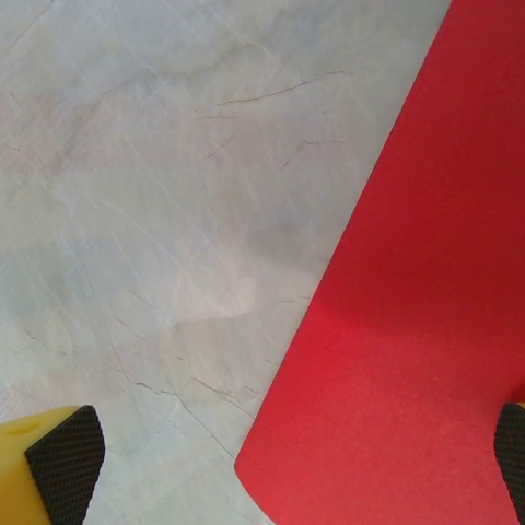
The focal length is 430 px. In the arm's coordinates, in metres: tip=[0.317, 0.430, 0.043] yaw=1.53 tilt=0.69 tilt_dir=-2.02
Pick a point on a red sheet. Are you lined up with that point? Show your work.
Red sheet: pixel (485, 283)
Spot straight below the gripper: (362, 377)
Error right in the picture ≈ 0.029 m
Error up in the picture ≈ 0.030 m
Picture right, in the arm's axes = (cos(yaw), sin(yaw)) = (cos(1.53), sin(1.53)) = (0.041, 0.999)
Picture up, in the arm's axes = (-sin(yaw), cos(yaw)) = (-0.999, 0.041)
Move = error right × picture right + error up × picture up = 0.029 × (0.041, 0.999) + 0.030 × (-0.999, 0.041) = (-0.029, 0.030) m
New position = tip + move = (0.317, 0.430) + (-0.029, 0.030) = (0.288, 0.460) m
Length of the move = √((-0.029)² + 0.030²) = 0.042 m
Lined up (within 0.02 m)? 0.042 ≥ 0.02, so no
